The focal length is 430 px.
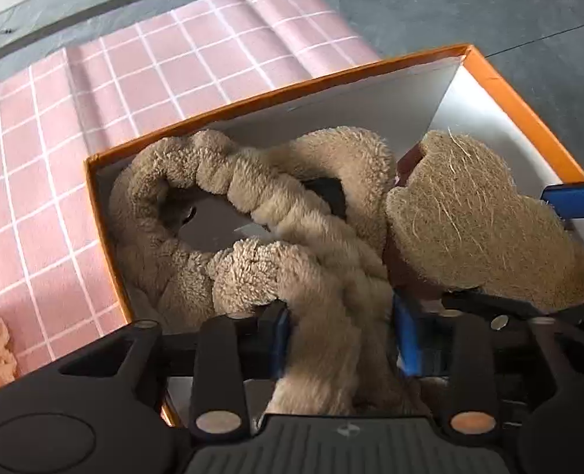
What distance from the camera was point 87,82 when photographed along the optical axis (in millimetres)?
329

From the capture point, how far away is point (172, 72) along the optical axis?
0.34 meters

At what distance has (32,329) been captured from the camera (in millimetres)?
238

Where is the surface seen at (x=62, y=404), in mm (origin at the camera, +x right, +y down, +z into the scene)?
(-40, 29, 63)

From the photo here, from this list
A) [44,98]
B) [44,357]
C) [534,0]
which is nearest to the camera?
[44,357]

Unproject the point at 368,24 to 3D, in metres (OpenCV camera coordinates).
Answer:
(0.187, -0.541, 1.000)

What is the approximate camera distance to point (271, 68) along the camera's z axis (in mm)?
344

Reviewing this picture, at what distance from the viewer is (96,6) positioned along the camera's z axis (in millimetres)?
993

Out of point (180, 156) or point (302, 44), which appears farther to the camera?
point (302, 44)

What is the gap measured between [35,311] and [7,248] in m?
0.06

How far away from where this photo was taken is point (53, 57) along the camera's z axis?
34.0cm

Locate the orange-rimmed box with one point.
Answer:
[520,96]

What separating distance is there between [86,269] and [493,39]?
1181mm

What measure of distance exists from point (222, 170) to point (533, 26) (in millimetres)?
1362

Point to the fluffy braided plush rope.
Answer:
(252, 213)

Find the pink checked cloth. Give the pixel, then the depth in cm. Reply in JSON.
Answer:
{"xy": [55, 130], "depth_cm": 30.4}

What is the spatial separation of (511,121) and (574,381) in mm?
198

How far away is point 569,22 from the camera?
1.14 m

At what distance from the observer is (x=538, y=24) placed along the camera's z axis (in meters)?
1.10

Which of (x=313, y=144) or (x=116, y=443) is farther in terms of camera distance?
(x=313, y=144)
